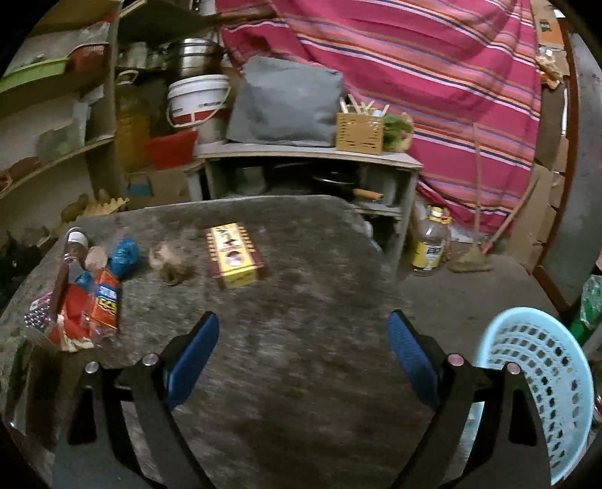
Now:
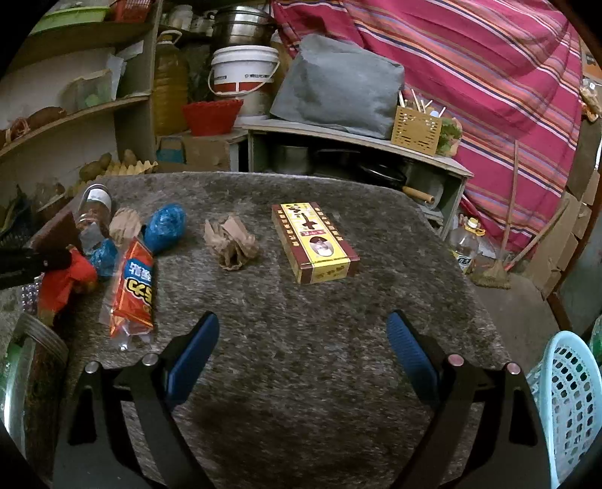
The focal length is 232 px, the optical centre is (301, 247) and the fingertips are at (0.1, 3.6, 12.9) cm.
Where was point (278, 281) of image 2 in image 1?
[203, 290]
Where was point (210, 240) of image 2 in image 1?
[152, 264]
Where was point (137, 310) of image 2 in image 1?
[105, 318]
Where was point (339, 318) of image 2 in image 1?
[242, 313]
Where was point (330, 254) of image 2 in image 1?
[239, 264]
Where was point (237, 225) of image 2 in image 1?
[169, 250]
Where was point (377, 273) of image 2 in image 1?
[284, 275]
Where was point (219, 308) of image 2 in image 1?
[160, 312]
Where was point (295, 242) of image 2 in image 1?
[214, 258]
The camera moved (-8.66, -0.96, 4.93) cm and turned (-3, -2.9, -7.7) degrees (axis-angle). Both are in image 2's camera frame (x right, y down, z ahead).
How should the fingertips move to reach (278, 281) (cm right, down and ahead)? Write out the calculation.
Same point in image 1: (203, 290)
Lens distortion: too large to triangulate
Depth by eye ~ 21.0 cm
Right of the camera = (x - centre x) * depth / focal length = (278 - 301) * 21.0 / 232 = -2.1 cm
Down from the camera = (y - centre y) * depth / focal length = (281 - 247) * 21.0 / 232 = 3.1 cm
Offset = (right, down, depth) - fingertips = (-2.1, 3.1, 21.0) - (0.1, 3.6, 12.9) = (-2.2, -0.5, 8.1) cm
Between the fingers? no
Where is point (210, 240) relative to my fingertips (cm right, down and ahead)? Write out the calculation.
Same point in image 1: (152, 264)
Lens distortion: too large to triangulate
Depth by eye ~ 19.7 cm
Right of the camera ~ -8.2 cm
Down from the camera ~ -0.6 cm
Offset = (right, down, depth) - fingertips = (-8.2, -0.6, 19.7) - (0.1, 3.6, 12.9) = (-8.3, -4.2, 6.8) cm
Between the fingers? no
